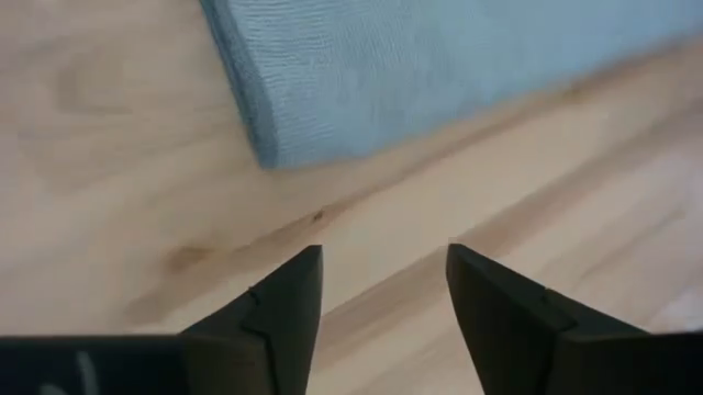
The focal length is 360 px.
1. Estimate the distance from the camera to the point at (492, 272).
Close to 8.4 cm.
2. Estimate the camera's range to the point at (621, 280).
I'd estimate 23.5 cm.
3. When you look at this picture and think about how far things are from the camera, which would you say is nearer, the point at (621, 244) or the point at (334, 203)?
Should be the point at (334, 203).
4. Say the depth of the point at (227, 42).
That's 13.3 cm.
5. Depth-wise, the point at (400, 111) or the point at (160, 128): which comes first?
The point at (160, 128) is the nearer one.
